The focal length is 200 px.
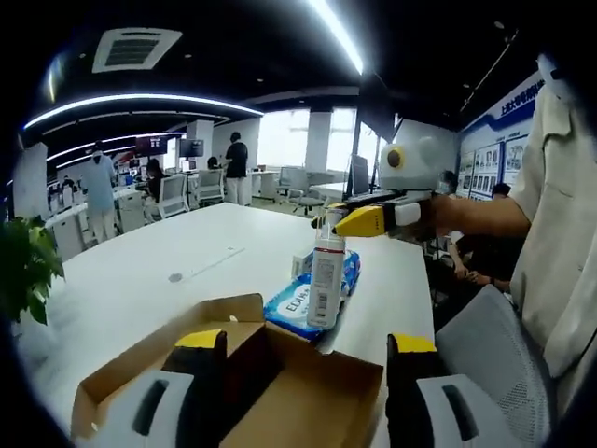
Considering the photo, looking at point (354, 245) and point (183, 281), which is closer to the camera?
point (183, 281)

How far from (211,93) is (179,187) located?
8.900 ft

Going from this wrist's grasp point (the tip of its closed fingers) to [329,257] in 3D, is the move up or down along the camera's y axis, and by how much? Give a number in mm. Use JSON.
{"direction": "up", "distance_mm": 38}

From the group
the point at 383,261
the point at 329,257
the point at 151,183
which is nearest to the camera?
the point at 329,257

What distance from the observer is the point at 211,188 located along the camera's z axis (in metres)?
2.843

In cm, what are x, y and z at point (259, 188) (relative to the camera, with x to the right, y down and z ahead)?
(-113.0, -129.5, 438.9)

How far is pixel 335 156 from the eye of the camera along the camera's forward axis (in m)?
4.163

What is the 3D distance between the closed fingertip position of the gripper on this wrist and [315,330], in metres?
0.168

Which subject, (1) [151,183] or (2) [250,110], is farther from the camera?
(2) [250,110]

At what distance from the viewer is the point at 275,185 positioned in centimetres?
428.0

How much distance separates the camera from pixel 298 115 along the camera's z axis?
415.2 centimetres

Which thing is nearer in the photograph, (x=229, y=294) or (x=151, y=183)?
(x=229, y=294)

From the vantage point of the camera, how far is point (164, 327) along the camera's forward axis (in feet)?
0.756

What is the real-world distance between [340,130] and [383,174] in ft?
14.752

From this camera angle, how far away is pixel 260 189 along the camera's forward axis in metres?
4.403

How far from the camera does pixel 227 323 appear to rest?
268mm

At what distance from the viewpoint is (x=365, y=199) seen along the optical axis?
23.1 centimetres

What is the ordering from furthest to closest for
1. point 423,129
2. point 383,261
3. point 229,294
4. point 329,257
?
point 423,129
point 383,261
point 229,294
point 329,257

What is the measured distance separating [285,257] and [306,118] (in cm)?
471.1

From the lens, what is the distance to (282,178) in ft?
13.851

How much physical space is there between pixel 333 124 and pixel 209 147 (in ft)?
12.142

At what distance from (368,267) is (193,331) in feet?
1.581

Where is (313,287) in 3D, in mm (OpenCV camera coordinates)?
(5, 41, 182)

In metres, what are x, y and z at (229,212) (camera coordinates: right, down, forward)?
(-0.416, -0.165, 0.982)

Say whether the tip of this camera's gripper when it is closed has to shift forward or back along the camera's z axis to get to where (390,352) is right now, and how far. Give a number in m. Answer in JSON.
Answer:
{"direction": "back", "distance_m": 0.034}

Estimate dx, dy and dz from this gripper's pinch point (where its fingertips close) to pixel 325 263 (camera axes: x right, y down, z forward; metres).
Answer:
(0.018, -0.032, 0.053)

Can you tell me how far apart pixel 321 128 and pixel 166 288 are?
4704 millimetres
